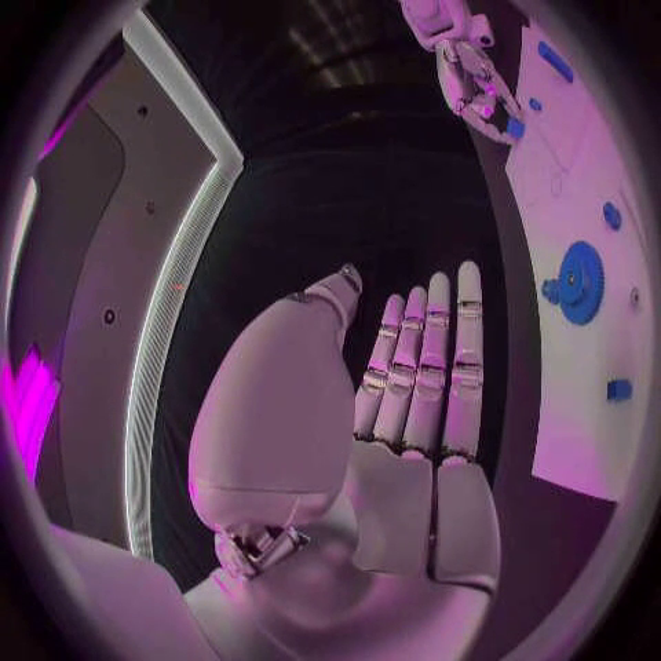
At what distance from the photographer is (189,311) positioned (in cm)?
101.5

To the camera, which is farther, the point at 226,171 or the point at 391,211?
the point at 226,171

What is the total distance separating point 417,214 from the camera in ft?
1.932

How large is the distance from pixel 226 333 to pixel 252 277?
9.92 inches

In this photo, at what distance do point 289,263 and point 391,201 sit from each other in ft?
1.522

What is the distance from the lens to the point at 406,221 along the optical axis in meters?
0.600

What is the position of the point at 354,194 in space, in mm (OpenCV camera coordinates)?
(88, -467, 728)

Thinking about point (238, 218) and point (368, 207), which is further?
point (238, 218)

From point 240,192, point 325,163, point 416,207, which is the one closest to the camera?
point 416,207

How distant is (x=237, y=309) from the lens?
0.818 m

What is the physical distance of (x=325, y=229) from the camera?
28.96 inches

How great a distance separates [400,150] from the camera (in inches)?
27.78

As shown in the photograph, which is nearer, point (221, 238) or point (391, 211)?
point (391, 211)

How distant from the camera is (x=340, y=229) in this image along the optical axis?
70.6cm

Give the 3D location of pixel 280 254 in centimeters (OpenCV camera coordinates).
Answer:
(-24.5, -27.3, 79.9)

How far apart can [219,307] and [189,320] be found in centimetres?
35.1

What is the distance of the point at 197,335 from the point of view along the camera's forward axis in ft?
2.978

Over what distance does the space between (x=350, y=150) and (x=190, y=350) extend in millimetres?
1275

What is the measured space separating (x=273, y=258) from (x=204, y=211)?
94.0 cm

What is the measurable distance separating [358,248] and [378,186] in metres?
0.273

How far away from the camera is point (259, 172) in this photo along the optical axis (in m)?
1.148

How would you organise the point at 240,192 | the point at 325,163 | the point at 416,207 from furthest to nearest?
the point at 240,192 → the point at 325,163 → the point at 416,207

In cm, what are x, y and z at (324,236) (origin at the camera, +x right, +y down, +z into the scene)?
(-4.1, -30.6, 72.9)
